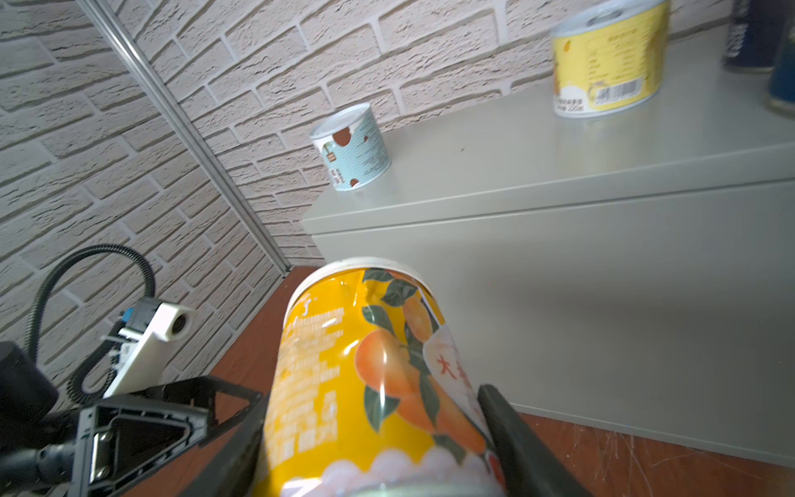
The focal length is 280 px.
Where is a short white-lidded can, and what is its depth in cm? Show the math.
Pixel: (346, 138)
Edge pixels: (323, 162), (380, 134)
Size in the image = √((380 − 323)² + (162 − 134)²) = 64 px
True size ≈ 6.7 cm
Distance from the camera = focal length × true size / size in the image = 280 × 6.7 / 64 = 29.3 cm
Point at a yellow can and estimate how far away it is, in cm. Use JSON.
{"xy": [608, 44], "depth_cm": 19.7}
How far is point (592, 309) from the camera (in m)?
0.24
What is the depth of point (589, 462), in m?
0.34
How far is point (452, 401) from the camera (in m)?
0.07
